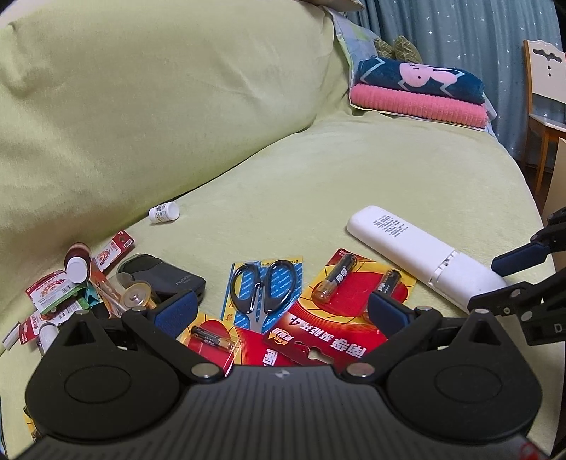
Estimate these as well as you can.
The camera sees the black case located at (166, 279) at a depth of 235 millimeters.
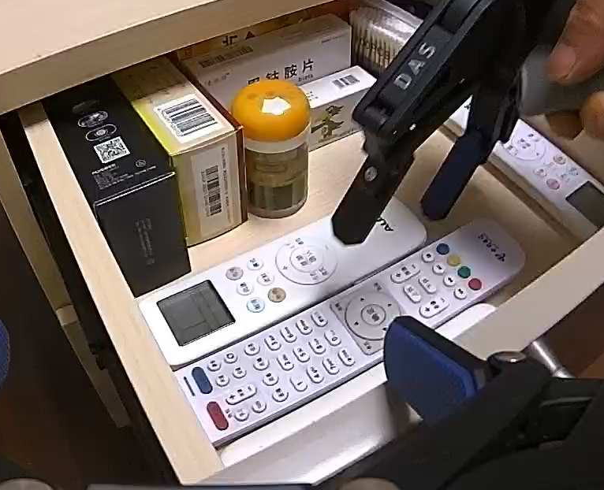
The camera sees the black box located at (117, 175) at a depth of 292 millimeters.
